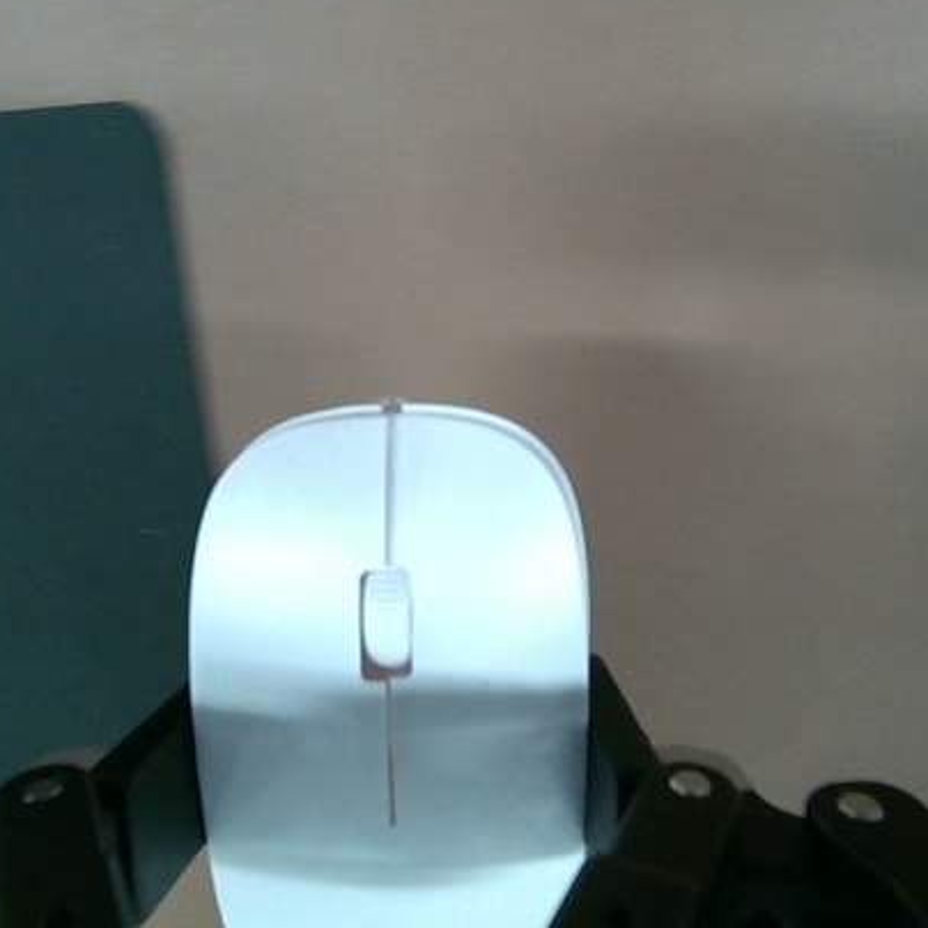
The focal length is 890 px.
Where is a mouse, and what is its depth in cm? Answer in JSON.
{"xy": [389, 628], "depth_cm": 12.6}
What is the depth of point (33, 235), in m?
0.213
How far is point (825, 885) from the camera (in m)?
0.102
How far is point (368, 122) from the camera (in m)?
0.198
